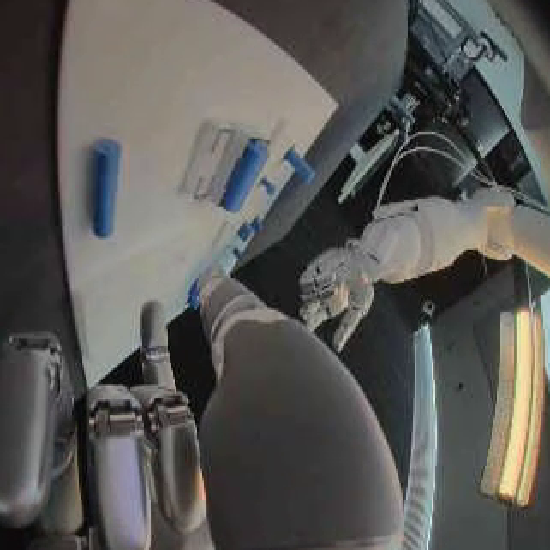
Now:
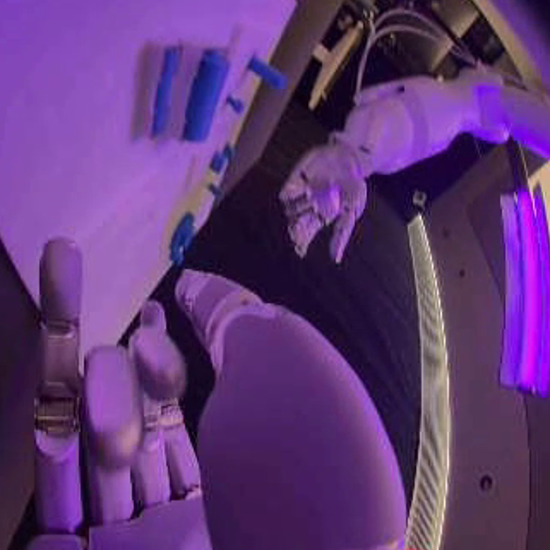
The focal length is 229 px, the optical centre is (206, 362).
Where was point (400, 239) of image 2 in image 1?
[404, 345]
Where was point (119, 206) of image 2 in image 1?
[156, 243]
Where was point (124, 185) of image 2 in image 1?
[164, 228]
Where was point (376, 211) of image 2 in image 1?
[381, 315]
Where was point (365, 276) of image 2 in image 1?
[365, 374]
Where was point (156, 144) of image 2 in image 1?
[197, 204]
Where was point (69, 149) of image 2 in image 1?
[132, 185]
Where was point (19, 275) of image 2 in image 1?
[66, 264]
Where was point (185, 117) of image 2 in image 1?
[225, 188]
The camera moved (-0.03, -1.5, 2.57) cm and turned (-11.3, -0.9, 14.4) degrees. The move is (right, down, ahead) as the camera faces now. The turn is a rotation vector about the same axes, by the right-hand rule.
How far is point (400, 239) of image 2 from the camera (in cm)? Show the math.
Match in image 1: (404, 345)
Lens distortion: too large to triangulate
Depth ~ 176.1 cm
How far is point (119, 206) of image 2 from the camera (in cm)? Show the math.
Match in image 1: (156, 243)
Lens distortion: too large to triangulate
Depth ~ 16.9 cm
